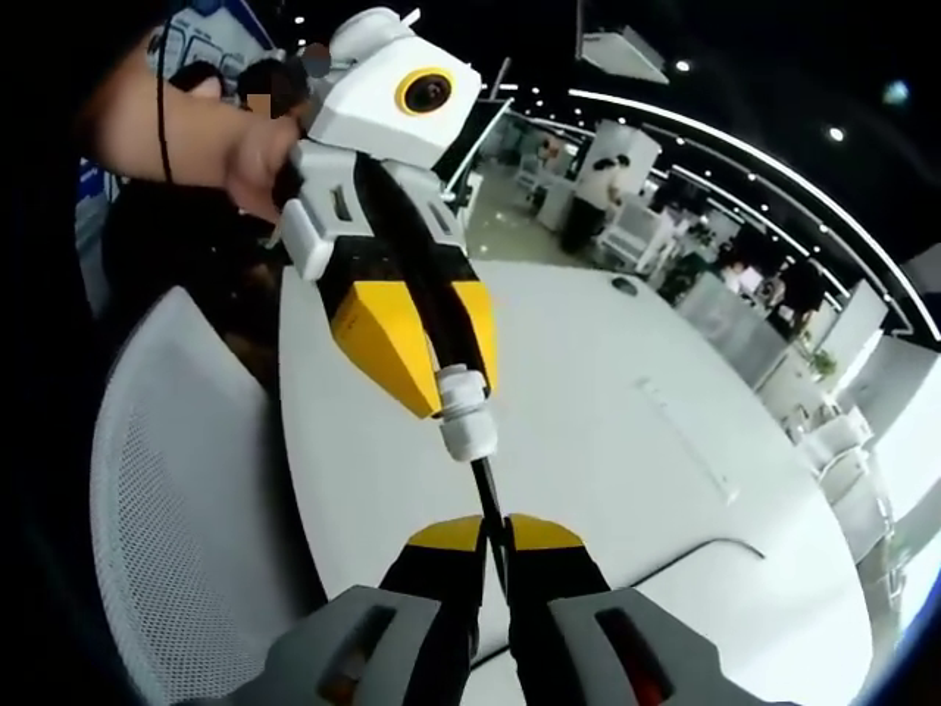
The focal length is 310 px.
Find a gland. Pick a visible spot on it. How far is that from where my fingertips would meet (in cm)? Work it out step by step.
Where the fingertips would meet: at (494, 507), depth ≈ 12.5 cm
Gland: at (466, 411), depth ≈ 10.4 cm
Ahead = object depth - fingertip depth = 10.4 - 12.5 = -2.1 cm
Right of the fingertips ≈ -1.0 cm
Down from the fingertips ≈ -4.6 cm
Distance = √(ahead² + right² + down²) = √((-2.1)² + (-1.0)² + (-4.6)²) = 5.2 cm
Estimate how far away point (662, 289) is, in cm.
234.8
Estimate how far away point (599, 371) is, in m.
0.541
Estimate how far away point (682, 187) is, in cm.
247.4
